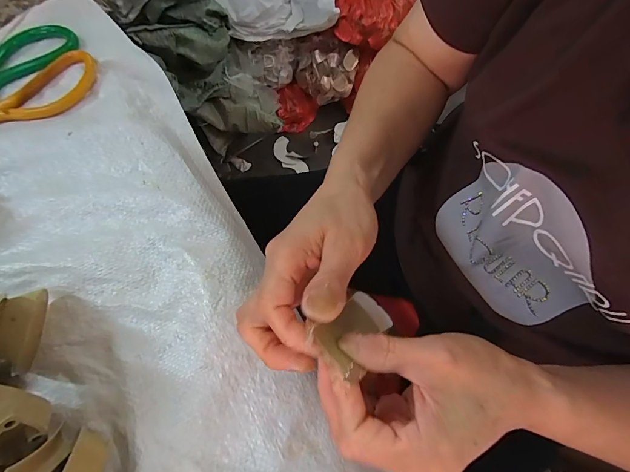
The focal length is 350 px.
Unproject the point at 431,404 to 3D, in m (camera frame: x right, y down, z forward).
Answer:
(0.056, 0.082, 0.170)

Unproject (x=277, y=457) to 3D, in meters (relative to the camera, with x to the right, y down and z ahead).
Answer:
(-0.024, 0.144, 0.229)

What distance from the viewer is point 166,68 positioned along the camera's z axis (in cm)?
74.2

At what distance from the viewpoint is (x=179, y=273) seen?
10.72 inches

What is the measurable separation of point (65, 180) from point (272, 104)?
0.805 meters

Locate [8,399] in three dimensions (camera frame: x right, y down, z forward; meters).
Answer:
(-0.155, 0.082, 0.177)

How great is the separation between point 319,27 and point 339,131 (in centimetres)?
32.6

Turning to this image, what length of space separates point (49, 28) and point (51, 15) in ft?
0.047

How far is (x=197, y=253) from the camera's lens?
278 millimetres

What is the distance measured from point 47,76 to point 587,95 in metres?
0.434

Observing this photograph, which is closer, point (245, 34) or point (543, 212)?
point (543, 212)

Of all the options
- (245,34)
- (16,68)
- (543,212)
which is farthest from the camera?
(245,34)

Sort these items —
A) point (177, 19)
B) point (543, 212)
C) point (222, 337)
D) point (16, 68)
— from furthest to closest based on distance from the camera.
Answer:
point (177, 19)
point (16, 68)
point (222, 337)
point (543, 212)

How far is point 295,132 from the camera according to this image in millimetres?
1169

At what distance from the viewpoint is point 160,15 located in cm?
74.4

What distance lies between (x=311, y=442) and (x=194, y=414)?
0.081m

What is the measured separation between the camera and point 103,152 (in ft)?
1.018

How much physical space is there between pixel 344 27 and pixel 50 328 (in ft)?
3.303

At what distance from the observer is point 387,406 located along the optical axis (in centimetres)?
20.5

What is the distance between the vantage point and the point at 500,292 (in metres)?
0.274

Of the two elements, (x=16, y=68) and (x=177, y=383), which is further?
(x=16, y=68)

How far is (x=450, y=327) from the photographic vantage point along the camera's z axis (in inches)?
14.04
